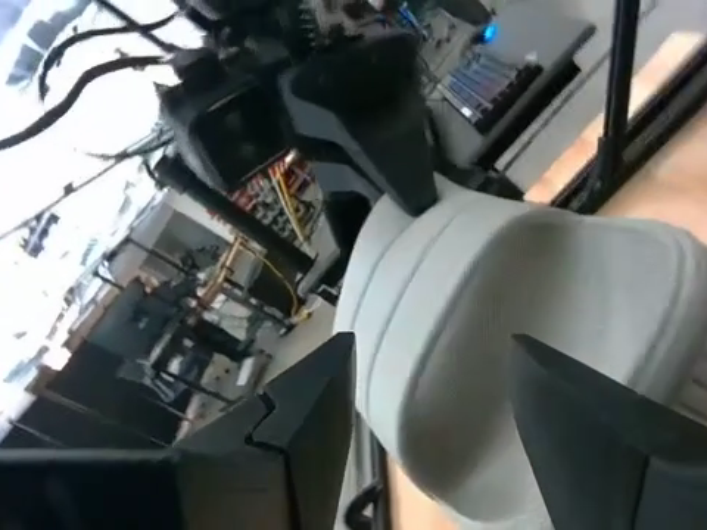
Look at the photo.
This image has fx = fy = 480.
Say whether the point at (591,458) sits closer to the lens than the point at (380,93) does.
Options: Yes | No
Yes

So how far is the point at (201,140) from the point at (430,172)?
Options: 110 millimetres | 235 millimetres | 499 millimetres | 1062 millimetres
110 millimetres

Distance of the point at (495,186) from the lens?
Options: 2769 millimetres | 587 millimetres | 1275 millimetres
587 millimetres

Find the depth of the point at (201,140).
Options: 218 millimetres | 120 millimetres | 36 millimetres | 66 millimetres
218 millimetres

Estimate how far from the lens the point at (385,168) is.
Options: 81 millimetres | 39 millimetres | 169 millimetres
169 millimetres

